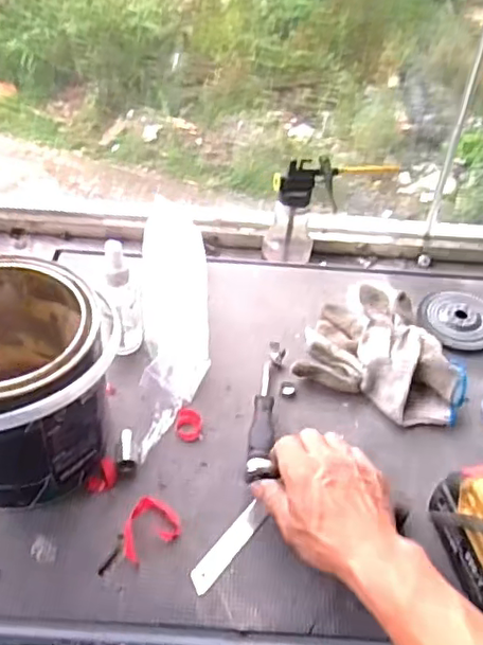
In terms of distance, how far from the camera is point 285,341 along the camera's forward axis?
714 millimetres

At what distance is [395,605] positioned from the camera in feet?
1.33

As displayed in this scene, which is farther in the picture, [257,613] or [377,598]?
[257,613]

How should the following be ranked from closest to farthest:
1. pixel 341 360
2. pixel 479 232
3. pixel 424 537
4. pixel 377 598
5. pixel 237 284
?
1. pixel 377 598
2. pixel 424 537
3. pixel 341 360
4. pixel 237 284
5. pixel 479 232

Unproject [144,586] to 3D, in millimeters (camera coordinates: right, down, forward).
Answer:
(-78, 214, 509)

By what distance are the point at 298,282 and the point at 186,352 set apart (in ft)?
0.59

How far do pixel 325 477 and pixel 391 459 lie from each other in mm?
143

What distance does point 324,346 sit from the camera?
2.249 ft

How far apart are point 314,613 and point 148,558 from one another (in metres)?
0.14

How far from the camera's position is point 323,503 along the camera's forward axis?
46.8 centimetres

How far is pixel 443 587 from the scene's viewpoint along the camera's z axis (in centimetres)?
41.1

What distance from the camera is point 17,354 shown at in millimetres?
636

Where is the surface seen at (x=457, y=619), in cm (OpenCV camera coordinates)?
(13.2, 18.1, 38.4)

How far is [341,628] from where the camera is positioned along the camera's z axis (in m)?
0.49

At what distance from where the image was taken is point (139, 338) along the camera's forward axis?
0.69 m

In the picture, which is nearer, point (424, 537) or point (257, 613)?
point (257, 613)

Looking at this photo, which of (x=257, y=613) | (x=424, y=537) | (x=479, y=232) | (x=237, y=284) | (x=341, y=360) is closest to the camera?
(x=257, y=613)

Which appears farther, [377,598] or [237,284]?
[237,284]

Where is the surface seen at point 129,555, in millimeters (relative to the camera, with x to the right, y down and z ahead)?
(-93, 195, 527)

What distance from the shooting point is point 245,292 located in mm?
758

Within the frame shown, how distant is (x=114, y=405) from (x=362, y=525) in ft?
0.93

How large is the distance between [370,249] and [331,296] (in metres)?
0.16

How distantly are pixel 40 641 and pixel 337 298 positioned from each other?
0.47 m
